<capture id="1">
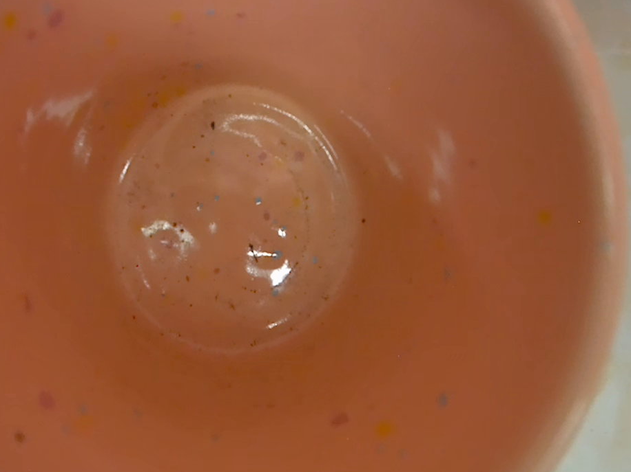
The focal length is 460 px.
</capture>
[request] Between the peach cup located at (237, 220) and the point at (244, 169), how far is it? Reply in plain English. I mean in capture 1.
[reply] Around 1.3 cm, point to point.
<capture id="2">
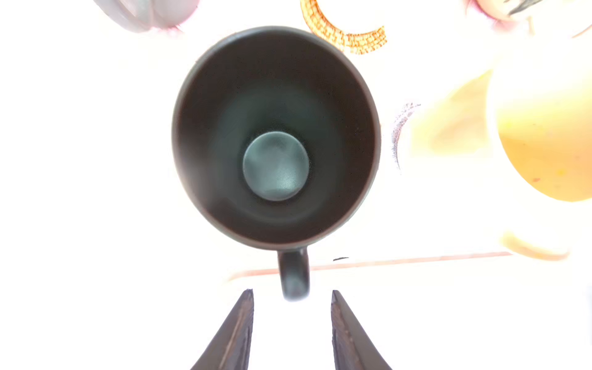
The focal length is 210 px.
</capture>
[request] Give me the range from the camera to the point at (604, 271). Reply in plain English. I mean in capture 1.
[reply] The depth is 6.2 cm.
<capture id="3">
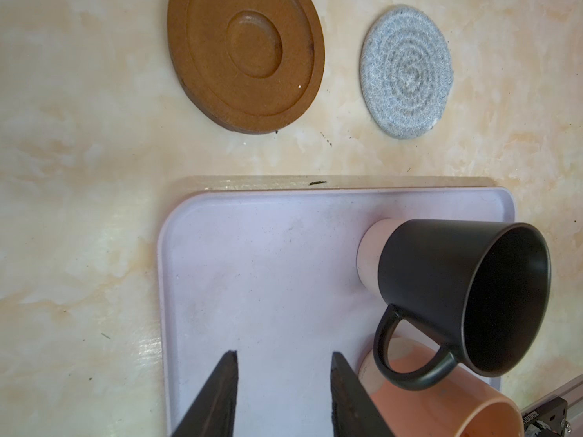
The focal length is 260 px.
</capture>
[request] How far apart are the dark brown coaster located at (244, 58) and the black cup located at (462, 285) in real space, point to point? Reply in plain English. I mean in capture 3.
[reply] Roughly 18.9 cm in a straight line.
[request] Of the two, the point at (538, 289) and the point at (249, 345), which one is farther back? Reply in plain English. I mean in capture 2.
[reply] That's the point at (538, 289).
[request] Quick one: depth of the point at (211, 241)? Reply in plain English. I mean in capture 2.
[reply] It's about 18.7 cm away.
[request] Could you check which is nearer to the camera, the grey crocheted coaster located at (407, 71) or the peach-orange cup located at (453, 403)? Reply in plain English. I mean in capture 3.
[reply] I'd say the peach-orange cup.
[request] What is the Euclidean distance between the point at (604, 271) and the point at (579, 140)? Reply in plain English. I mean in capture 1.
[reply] Estimated: 1.5 cm.
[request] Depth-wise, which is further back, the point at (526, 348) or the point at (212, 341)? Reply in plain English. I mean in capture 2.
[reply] That would be the point at (526, 348).
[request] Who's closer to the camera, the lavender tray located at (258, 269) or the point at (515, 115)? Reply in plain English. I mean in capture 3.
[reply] The lavender tray located at (258, 269) is closer to the camera.
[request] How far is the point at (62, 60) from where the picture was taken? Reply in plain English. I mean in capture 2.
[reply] Estimated at 18.6 cm.
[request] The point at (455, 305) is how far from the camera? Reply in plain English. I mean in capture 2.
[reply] 20.0 cm, roughly.
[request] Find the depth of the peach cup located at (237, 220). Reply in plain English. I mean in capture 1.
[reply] 12.8 cm from the camera.
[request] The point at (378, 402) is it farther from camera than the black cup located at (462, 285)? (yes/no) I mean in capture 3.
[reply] Yes
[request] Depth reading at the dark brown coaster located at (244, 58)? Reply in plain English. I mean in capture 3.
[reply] It's about 17.9 cm away.
